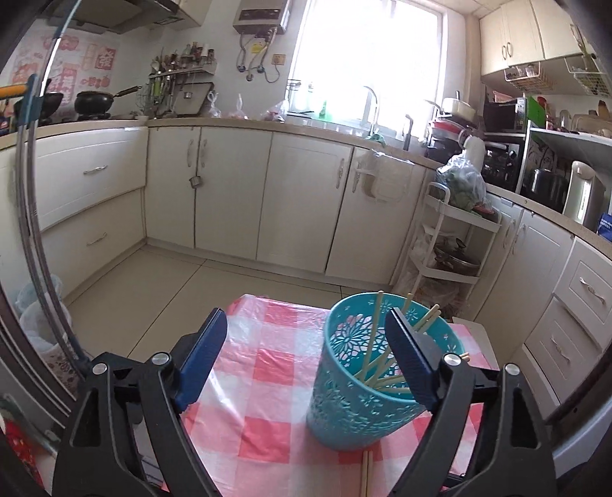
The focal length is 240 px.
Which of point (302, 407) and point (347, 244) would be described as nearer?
point (302, 407)

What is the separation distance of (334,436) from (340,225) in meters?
1.00

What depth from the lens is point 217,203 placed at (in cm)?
112.5

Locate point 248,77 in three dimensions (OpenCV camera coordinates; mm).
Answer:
(-383, -1178, 1282)

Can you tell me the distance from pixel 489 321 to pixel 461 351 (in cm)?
97.9

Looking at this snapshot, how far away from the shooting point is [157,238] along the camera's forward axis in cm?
124.1

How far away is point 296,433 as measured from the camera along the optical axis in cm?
21.1

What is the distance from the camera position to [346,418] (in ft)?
0.50

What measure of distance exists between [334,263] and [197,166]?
0.86 metres

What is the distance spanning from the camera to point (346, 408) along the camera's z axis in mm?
147

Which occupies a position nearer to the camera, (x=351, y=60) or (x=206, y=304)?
(x=206, y=304)

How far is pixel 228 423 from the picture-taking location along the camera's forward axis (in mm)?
203

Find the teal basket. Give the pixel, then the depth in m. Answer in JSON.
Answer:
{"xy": [356, 405], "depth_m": 0.139}

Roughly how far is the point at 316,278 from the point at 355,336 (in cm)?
103.3

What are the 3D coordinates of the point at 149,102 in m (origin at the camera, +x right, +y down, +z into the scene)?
(-1.132, -1.069, 1.192)

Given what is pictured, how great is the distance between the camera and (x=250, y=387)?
0.847 feet

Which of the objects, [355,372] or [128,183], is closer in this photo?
[355,372]

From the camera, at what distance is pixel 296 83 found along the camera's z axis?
4.380 ft
